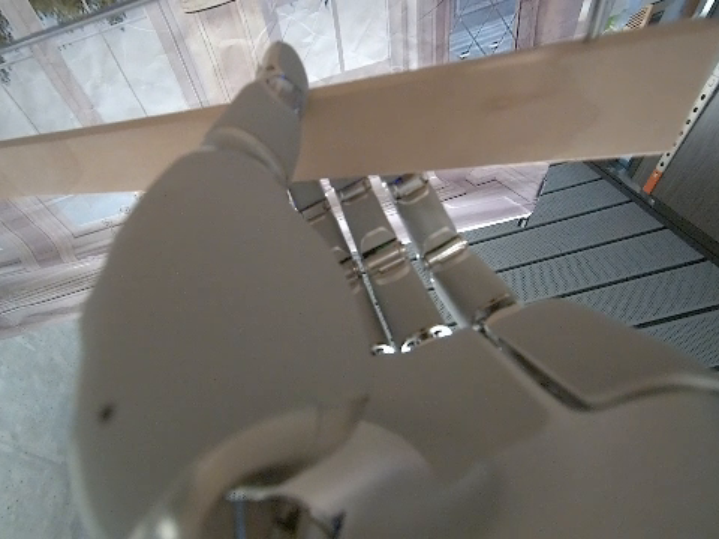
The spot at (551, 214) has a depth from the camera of 6.3 ft.
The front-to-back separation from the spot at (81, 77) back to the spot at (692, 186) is 3.9 ft.
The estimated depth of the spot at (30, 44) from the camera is 1.5 ft.
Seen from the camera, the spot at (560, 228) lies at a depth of 6.1 ft.
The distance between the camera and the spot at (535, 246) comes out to 5.9 ft.
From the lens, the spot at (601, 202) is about 6.4 ft away.
